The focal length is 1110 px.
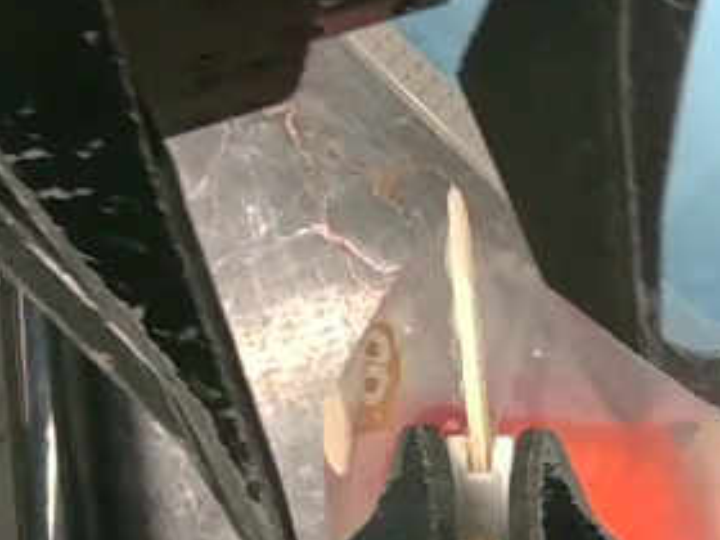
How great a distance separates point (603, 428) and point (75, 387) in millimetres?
218

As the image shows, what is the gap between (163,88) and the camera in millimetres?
185

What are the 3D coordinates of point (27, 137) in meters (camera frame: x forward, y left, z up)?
(0.128, 0.036, 0.014)

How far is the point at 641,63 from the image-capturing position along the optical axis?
16.0 cm

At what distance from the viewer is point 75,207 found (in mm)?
136

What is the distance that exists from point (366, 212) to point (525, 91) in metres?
0.210

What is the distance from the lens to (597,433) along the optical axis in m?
0.199

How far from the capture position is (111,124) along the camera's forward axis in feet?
0.433

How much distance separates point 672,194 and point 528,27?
0.211 metres

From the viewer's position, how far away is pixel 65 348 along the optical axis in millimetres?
374

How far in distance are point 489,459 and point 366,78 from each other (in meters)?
0.295

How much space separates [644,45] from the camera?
0.519ft

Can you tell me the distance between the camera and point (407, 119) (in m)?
0.401

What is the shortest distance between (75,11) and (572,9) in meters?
0.077

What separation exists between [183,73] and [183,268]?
4.9 cm

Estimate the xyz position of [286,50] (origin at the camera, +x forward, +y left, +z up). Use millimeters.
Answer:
(188, 11, 36)

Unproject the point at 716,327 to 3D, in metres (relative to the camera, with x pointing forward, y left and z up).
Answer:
(0.281, -0.093, -0.015)

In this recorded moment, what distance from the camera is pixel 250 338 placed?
391 millimetres
